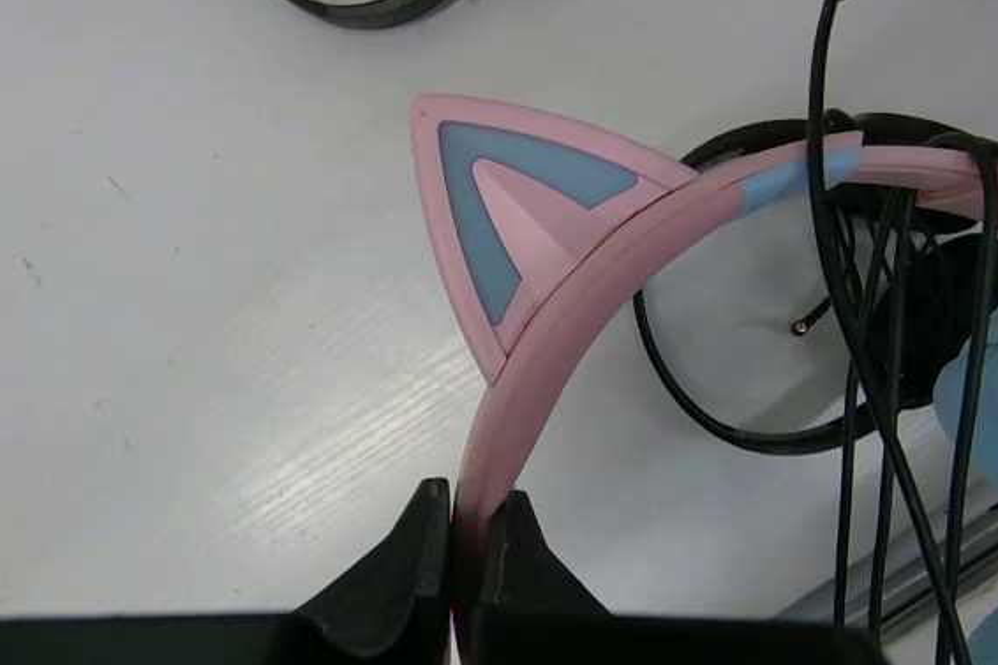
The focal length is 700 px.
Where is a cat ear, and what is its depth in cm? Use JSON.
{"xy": [524, 187], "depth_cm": 12.4}
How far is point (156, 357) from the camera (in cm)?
35.8
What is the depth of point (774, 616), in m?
0.36
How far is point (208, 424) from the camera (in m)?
0.36
